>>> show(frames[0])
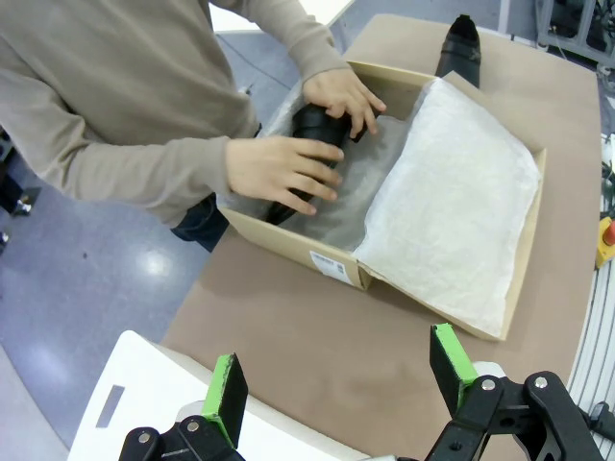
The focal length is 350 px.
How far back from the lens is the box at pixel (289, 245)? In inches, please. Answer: That's 18 in.
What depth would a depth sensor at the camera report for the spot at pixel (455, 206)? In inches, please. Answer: Its depth is about 17 in.
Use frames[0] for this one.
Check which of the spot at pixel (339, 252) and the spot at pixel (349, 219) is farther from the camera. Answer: the spot at pixel (349, 219)
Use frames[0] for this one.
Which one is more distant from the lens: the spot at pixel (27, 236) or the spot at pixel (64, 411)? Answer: The spot at pixel (27, 236), it's more distant.
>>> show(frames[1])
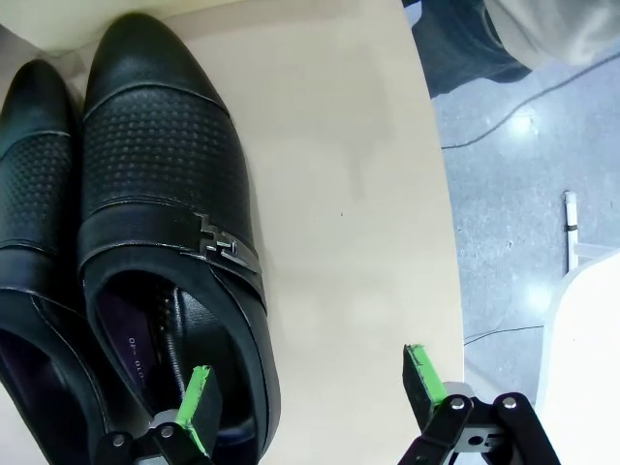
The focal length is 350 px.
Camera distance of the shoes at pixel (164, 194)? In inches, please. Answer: That's 6 in.
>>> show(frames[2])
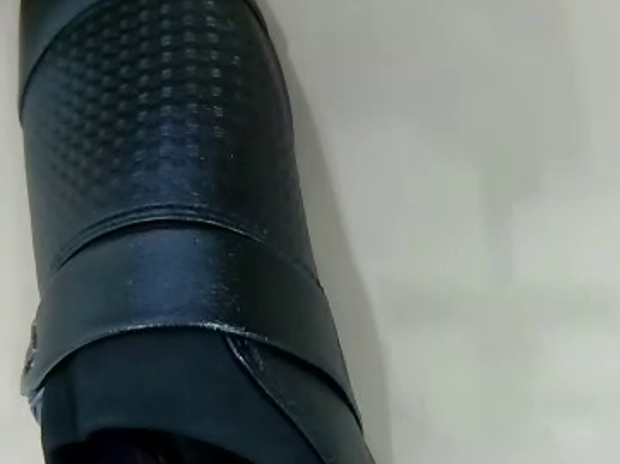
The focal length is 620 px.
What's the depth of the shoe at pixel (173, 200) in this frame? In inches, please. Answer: About 5 in.
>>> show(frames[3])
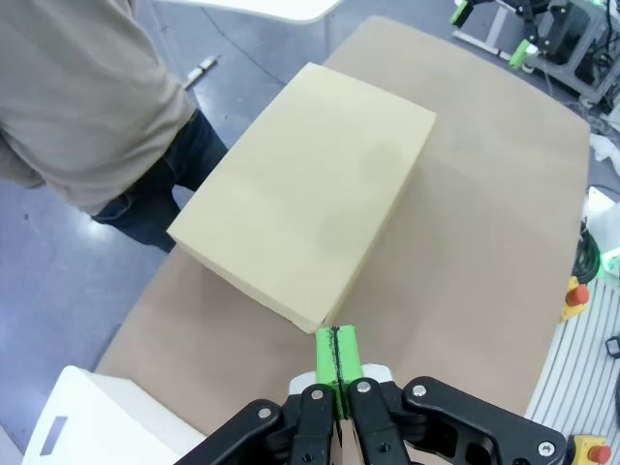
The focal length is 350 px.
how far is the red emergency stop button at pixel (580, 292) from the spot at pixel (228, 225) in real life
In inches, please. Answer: Close to 24 in.
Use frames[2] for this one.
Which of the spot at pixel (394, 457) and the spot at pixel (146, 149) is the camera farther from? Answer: My answer is the spot at pixel (394, 457).
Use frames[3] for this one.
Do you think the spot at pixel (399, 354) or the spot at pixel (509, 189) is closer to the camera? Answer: The spot at pixel (399, 354) sits closer.
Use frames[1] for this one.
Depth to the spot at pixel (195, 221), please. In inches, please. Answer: The camera is 6 in from the spot at pixel (195, 221).
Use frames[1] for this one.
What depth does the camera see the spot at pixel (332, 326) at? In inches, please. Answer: The camera is 9 in from the spot at pixel (332, 326).
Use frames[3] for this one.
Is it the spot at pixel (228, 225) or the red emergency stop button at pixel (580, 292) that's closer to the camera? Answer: I'd say the spot at pixel (228, 225).
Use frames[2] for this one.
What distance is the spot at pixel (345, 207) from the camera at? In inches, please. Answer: Roughly 8 in from the viewpoint.
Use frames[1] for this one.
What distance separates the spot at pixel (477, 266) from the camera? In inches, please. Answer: Somewhere near 49 in.
